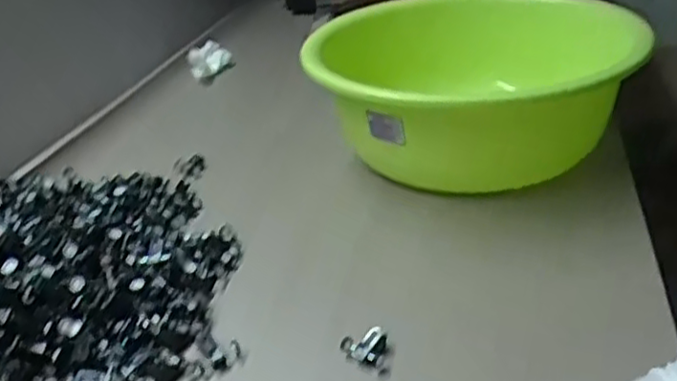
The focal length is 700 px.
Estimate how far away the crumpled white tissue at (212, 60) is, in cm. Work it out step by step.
Endpoints: (191, 73), (231, 52)
Physical size ≈ 6.8 cm
Apparent size = √((231 − 191)² + (73 − 52)²) = 45 px
Distance from the camera = focal length × physical size ÷ apparent size = 700 × 6.8 ÷ 45 = 105.8 cm
